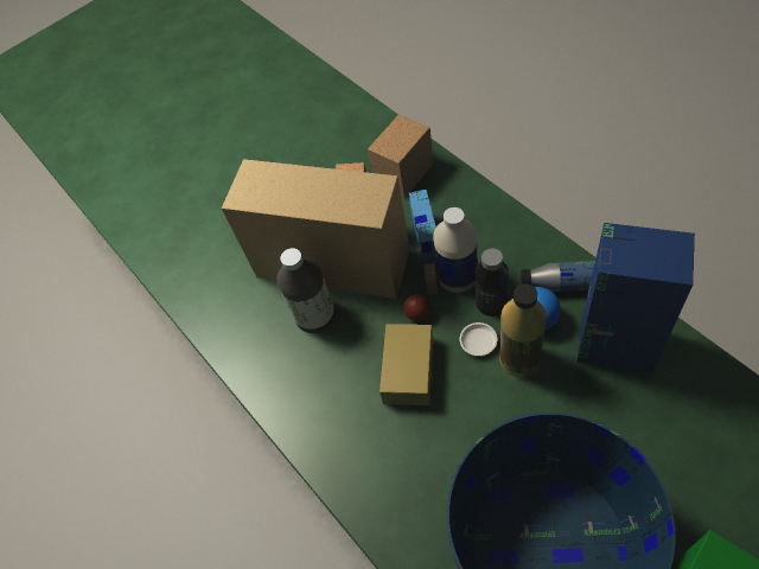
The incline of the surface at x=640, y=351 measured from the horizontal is 90°.
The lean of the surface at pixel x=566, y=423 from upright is 1°.
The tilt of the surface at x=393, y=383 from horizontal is 0°.
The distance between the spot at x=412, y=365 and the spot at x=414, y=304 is 11 centimeters.
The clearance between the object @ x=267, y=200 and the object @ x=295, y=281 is 2 centimeters.
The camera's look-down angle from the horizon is 57°.
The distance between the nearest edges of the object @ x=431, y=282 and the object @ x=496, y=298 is 6 centimeters.
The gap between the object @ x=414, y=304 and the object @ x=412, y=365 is 2 centimeters.
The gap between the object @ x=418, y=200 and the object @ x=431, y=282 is 4 centimeters.
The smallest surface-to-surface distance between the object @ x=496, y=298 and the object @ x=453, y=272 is 2 centimeters.
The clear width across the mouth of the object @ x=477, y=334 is 5 centimeters.
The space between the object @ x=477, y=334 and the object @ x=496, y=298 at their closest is 2 centimeters.
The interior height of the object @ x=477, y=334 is 1 centimeter.
